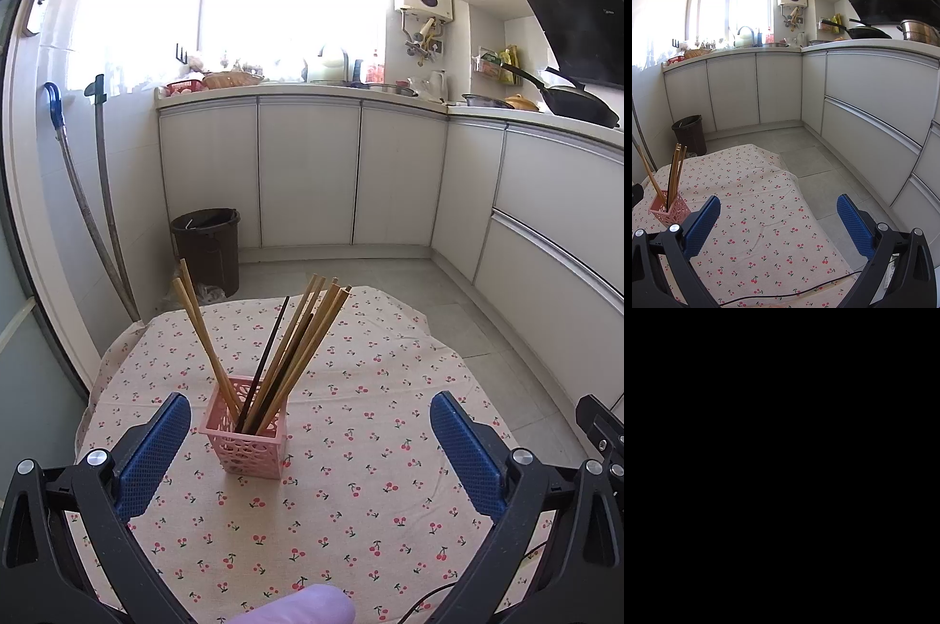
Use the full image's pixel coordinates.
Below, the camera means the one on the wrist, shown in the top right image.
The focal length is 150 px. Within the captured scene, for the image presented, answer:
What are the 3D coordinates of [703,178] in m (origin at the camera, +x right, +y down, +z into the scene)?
(-0.284, 0.083, 0.446)

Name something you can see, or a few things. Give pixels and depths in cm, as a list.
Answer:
- basket [671,212]: 22.5 cm

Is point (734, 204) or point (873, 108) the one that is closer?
point (734, 204)

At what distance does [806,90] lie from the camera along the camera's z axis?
1.169 metres

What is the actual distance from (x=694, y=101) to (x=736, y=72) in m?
0.426

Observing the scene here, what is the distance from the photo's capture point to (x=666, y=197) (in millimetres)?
253

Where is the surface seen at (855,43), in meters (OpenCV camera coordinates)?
(0.346, -0.535, 0.497)

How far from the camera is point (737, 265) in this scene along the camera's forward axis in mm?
229

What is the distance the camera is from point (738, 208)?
0.363m

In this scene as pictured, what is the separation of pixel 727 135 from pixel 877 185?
1238mm

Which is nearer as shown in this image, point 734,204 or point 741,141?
point 734,204

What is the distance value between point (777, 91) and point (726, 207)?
1.090 meters

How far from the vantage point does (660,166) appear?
73.6 cm

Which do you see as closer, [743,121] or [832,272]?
[832,272]

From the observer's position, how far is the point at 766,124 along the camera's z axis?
134.1 cm

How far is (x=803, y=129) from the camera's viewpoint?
141.2cm

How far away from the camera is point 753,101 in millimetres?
1176

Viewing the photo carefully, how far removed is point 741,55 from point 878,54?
0.976 metres
